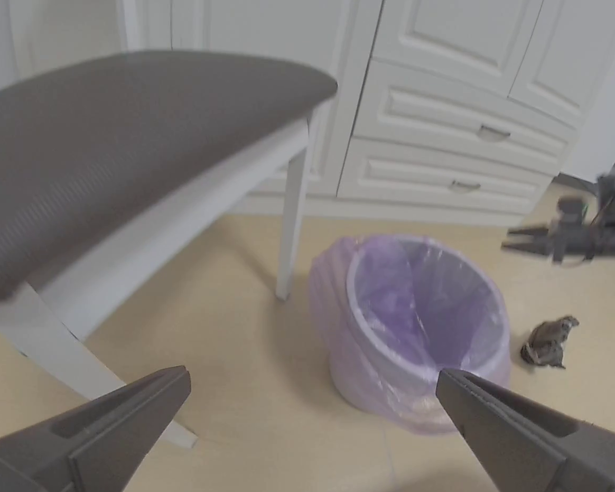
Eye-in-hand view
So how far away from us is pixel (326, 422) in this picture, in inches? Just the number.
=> 16.1
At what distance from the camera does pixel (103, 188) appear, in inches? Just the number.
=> 3.5
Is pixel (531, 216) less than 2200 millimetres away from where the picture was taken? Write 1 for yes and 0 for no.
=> 1
